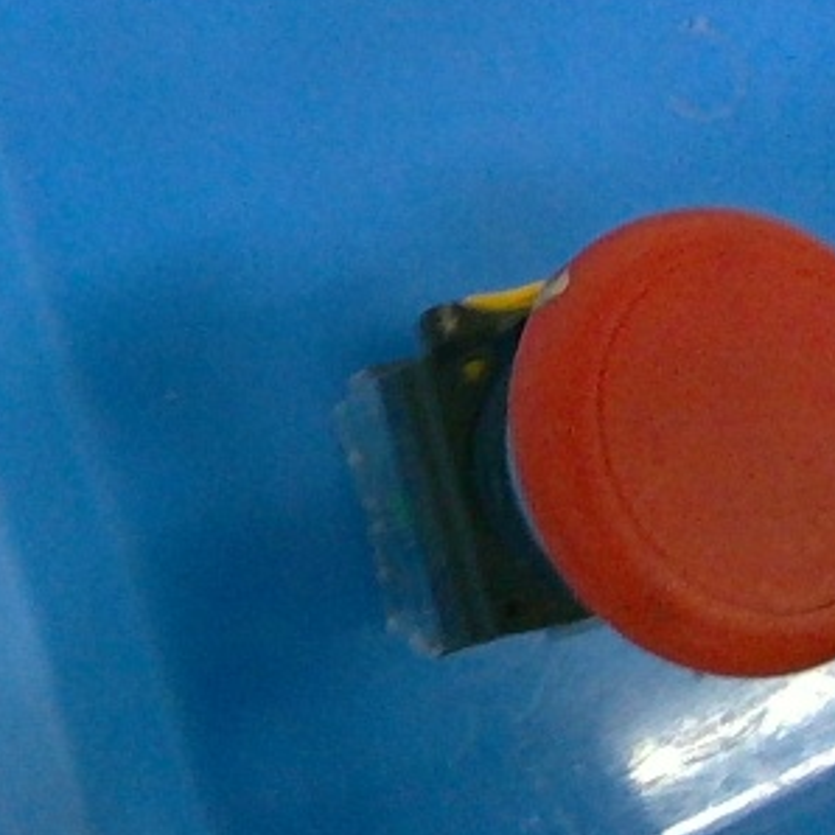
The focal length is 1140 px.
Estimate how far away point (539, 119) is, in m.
0.18
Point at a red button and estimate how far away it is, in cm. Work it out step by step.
Location: (729, 421)
Edge pixels: (727, 211), (727, 671)
Apparent size = 671 - 211 = 460 px
Physical size ≈ 3.7 cm
Depth = focal length · physical size / apparent size = 1140 · 3.7 / 460 = 9.2 cm
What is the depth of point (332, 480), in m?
0.16
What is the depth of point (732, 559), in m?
0.09
